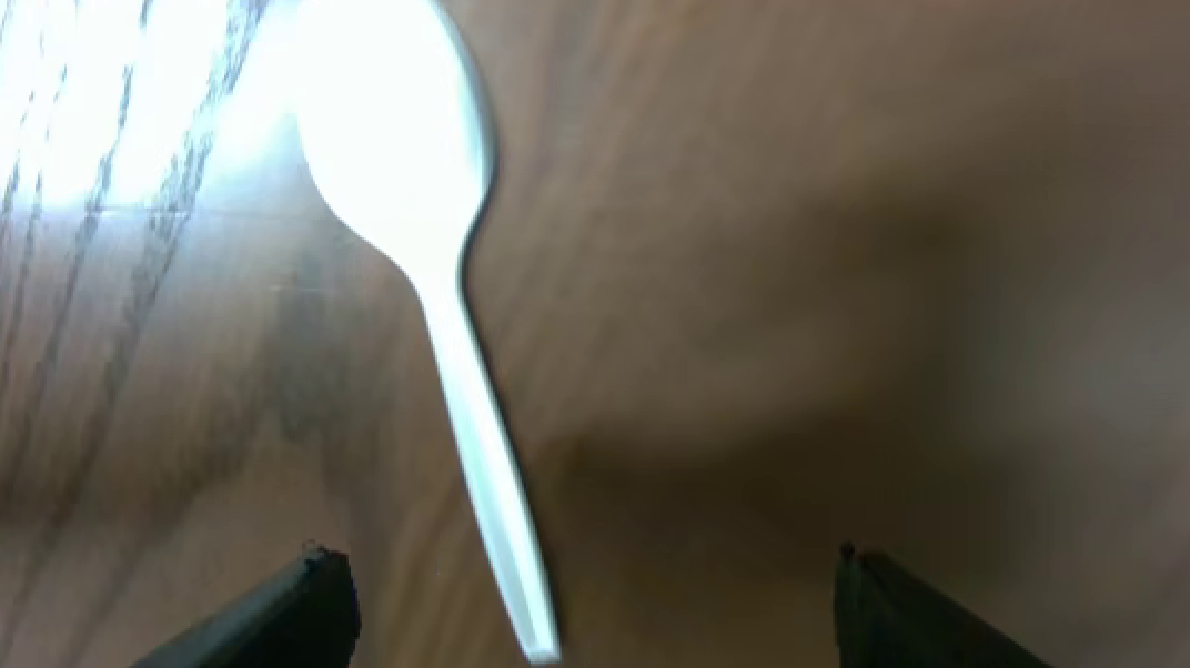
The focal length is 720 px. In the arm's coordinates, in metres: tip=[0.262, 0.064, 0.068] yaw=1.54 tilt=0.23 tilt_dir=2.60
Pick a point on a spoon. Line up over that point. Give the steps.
Spoon: at (391, 116)
Spot straight below the gripper: (543, 392)
Offset right in the picture ≈ -0.033 m
Offset up in the picture ≈ 0.064 m
Picture right, in the arm's axes = (cos(yaw), sin(yaw)) = (cos(1.54), sin(1.54)) = (0.031, 1.000)
Picture up, in the arm's axes = (-sin(yaw), cos(yaw)) = (-1.000, 0.031)
Move = offset right × picture right + offset up × picture up = -0.033 × (0.031, 1.000) + 0.064 × (-1.000, 0.031) = (-0.065, -0.031) m
New position = tip + move = (0.262, 0.064) + (-0.065, -0.031) = (0.197, 0.033) m
Distance to move = √((-0.065)² + (-0.031)²) = 0.072 m
Lined up to begin with (within 0.02 m)? 0.072 ≥ 0.02, so no
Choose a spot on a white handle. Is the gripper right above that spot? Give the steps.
White handle: at (485, 449)
Spot straight below the gripper: (543, 392)
Offset right in the picture ≈ -0.015 m
Offset up in the picture ≈ -0.013 m
Picture right, in the arm's axes = (cos(yaw), sin(yaw)) = (cos(1.54), sin(1.54)) = (0.031, 1.000)
Picture up, in the arm's axes = (-sin(yaw), cos(yaw)) = (-1.000, 0.031)
Move = offset right × picture right + offset up × picture up = -0.015 × (0.031, 1.000) + (-0.013) × (-1.000, 0.031) = (0.013, -0.015) m
New position = tip + move = (0.262, 0.064) + (0.013, -0.015) = (0.275, 0.049) m
Distance to move = √(0.013² + (-0.015)²) = 0.01985 m
Lined up (within 0.02 m)? 0.01985 < 0.02, so yes
